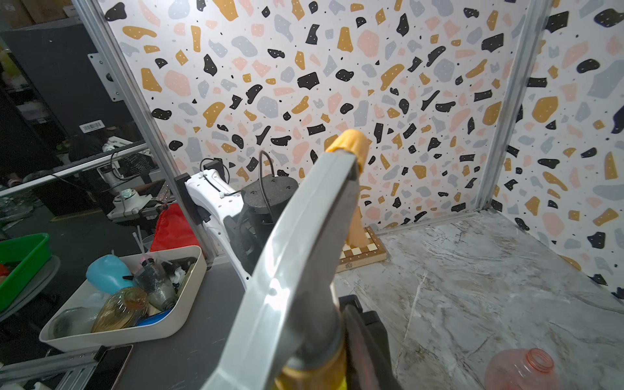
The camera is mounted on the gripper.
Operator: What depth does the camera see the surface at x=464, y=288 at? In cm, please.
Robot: Its depth is about 55.7 cm.
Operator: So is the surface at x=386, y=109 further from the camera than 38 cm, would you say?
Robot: Yes
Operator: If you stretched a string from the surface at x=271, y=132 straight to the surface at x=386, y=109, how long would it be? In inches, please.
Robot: My estimate is 13.7 in.
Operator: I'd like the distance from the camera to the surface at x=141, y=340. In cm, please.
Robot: 55.7 cm or so.
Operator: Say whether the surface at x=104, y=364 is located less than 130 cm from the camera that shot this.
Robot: Yes
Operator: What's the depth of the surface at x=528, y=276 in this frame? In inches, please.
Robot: Roughly 21.9 in from the viewpoint.
